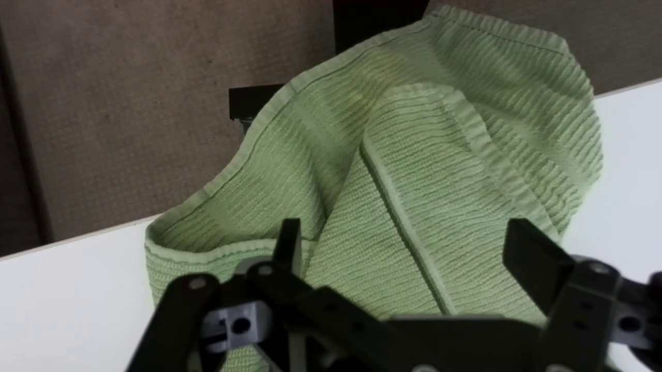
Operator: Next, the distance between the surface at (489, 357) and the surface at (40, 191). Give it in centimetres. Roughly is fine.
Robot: ~132cm
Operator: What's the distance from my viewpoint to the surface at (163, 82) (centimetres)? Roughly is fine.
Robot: ~107cm
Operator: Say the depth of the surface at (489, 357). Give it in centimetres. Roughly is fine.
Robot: ~8cm
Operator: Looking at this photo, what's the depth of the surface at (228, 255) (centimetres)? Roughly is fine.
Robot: ~21cm
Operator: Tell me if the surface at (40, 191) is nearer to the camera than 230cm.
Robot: yes
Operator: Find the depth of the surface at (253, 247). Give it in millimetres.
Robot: ~213mm
